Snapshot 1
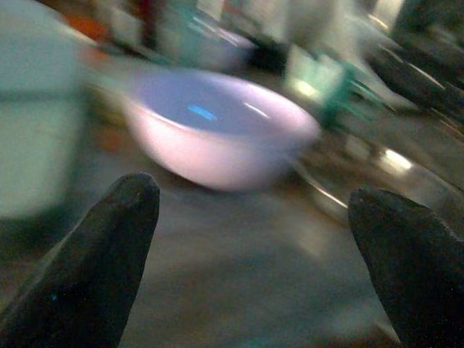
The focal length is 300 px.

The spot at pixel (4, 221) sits 5.4in from the camera.
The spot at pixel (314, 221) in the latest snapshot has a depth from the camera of 8.6in.
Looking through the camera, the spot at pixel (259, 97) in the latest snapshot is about 11.1in away.
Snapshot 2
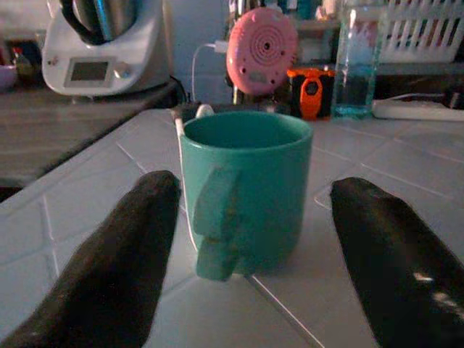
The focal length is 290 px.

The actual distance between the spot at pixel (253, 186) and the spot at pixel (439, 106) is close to 20.1in.
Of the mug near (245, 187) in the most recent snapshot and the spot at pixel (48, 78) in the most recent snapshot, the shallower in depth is the mug near (245, 187) in the most recent snapshot.
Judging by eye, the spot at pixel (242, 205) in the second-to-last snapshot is 8.5in from the camera.
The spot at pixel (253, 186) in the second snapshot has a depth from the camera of 6.1in.
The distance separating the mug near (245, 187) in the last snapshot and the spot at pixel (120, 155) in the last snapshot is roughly 11.8in.
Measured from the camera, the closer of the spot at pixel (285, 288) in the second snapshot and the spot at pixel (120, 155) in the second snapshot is the spot at pixel (285, 288) in the second snapshot.
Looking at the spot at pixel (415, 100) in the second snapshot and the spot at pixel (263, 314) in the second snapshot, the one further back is the spot at pixel (415, 100) in the second snapshot.
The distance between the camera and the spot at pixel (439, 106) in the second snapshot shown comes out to 20.1in.
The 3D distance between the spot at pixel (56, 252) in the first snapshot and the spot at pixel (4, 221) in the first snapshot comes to 4.1in.
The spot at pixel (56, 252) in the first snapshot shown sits 2.3in from the camera.
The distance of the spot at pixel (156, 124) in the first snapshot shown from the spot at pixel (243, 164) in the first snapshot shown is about 2.4in.
